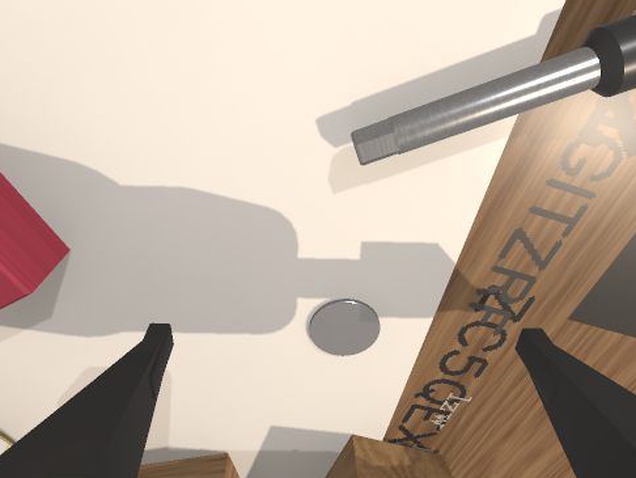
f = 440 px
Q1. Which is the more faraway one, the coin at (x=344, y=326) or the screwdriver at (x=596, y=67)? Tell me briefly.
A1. Probably the coin.

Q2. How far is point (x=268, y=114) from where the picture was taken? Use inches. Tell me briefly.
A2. It's 4.5 inches away.

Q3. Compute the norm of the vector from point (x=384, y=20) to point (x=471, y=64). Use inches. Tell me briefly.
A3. It comes to 1.0 inches.

